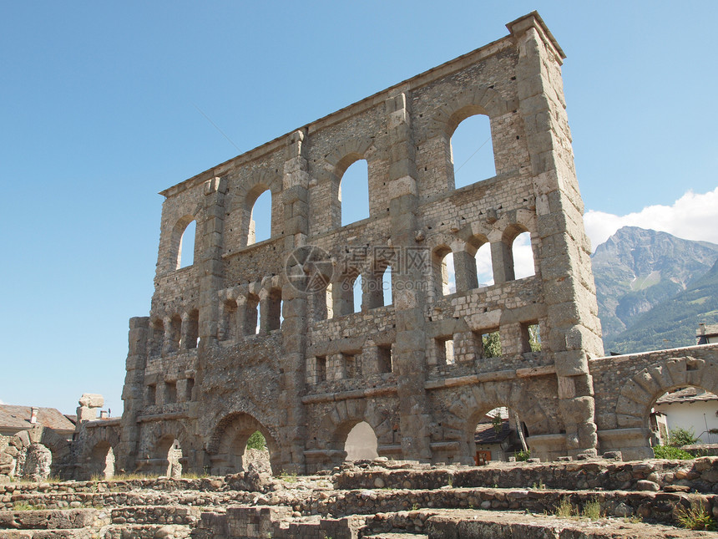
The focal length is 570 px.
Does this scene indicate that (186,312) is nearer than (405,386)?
No

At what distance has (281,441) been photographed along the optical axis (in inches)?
609

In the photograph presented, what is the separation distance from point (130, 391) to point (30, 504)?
21.4 ft

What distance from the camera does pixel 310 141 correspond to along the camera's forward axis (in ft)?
60.1

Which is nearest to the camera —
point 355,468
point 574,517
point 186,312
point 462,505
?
point 574,517

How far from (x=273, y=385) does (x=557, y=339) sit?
26.6ft

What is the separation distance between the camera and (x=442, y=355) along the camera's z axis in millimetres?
13789

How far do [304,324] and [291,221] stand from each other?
3.25m

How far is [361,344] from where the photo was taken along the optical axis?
14820mm

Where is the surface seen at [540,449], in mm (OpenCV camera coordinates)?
(3715, 3672, 11586)

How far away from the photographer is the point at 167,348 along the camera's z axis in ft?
65.5

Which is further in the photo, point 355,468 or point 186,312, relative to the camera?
point 186,312

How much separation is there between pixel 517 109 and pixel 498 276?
4265 millimetres

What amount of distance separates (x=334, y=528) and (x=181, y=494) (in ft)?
18.8

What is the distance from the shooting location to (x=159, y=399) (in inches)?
762

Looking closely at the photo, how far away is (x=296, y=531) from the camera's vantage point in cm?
817

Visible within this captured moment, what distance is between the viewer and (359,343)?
1485cm

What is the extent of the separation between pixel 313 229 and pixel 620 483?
38.9 ft

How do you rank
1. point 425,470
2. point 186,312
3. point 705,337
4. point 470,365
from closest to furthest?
point 425,470 < point 470,365 < point 186,312 < point 705,337

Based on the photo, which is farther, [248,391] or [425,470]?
[248,391]

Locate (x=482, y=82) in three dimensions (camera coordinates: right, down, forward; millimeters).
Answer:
(3243, -4925, 14914)

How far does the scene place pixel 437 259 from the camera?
14586 mm

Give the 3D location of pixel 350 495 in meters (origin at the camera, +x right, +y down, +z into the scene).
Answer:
(-0.14, 3.59, 9.03)
